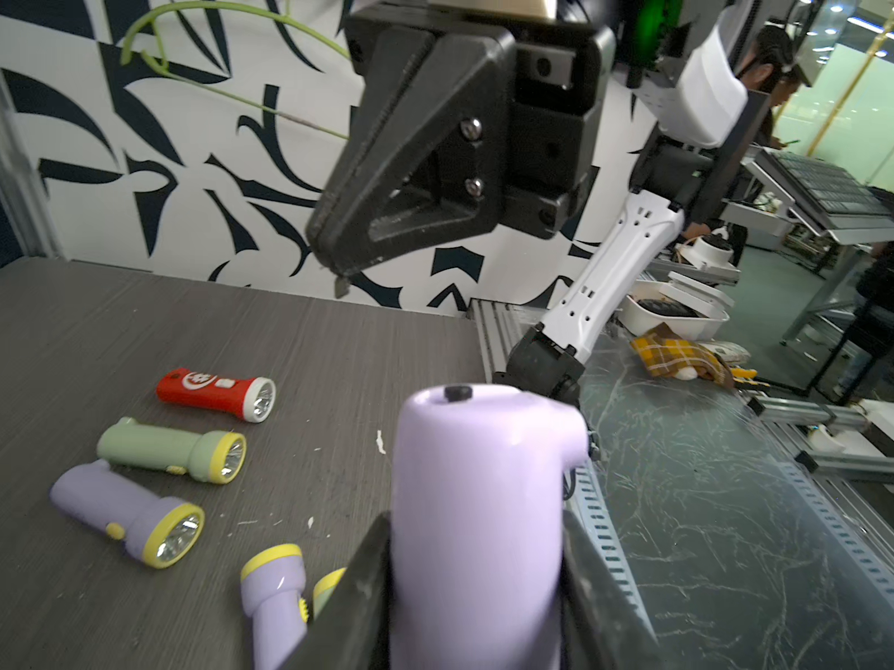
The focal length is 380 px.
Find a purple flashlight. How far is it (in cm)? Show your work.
Position in the image: (274, 573)
Edge pixels: (244, 609), (306, 605)
Apparent size = √((306 - 244)² + (609 - 605)²) = 62 px
Physical size ≈ 4.6 cm
Distance from the camera = focal length × physical size / apparent size = 380 × 4.6 / 62 = 28.2 cm
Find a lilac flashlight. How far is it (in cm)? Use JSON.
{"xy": [489, 443], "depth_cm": 6.5}
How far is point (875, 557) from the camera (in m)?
0.50
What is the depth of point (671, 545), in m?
0.44
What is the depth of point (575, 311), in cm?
42.9
